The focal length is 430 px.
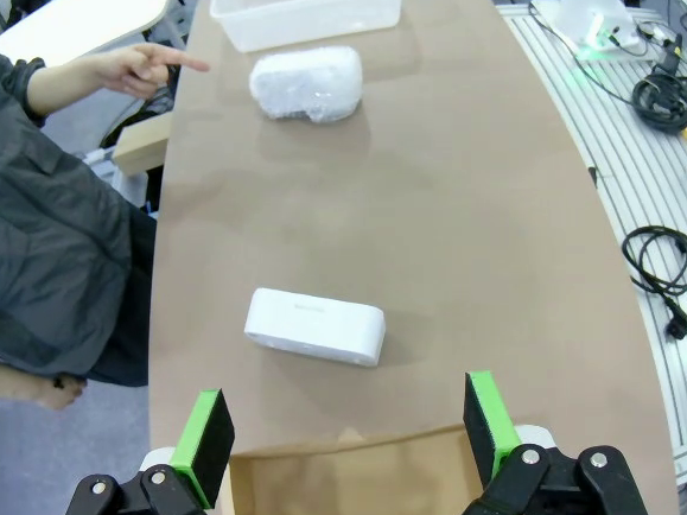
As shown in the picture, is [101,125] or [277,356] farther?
[101,125]

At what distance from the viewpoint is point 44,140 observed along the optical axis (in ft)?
1.710

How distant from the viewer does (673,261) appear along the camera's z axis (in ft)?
1.876

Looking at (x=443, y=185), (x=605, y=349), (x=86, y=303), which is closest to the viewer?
(x=605, y=349)

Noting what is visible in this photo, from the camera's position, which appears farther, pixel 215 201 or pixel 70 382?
pixel 70 382

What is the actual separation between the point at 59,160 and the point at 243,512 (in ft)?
1.804

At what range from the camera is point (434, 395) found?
42.8cm

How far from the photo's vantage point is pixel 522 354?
431mm

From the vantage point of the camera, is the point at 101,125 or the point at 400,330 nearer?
the point at 400,330

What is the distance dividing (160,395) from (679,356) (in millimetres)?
741

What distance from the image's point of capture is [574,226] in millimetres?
483

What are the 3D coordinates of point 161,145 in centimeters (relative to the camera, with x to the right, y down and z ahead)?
(-73.4, -45.9, 160.6)

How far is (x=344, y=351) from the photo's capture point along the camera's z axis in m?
0.397

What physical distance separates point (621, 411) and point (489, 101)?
0.453 metres

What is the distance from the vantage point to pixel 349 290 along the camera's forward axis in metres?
0.490

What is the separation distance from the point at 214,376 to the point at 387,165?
34.1cm

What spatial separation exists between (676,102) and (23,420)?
2521mm

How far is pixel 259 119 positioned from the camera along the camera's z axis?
624 millimetres

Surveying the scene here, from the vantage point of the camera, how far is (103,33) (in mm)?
864

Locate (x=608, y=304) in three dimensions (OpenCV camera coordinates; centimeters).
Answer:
(30.9, 5.3, 43.7)

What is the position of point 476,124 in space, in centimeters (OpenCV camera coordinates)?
(18.6, -18.8, 56.6)

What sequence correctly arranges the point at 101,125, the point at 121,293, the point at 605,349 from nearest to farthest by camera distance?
the point at 605,349
the point at 121,293
the point at 101,125

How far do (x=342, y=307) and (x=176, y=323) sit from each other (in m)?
0.230
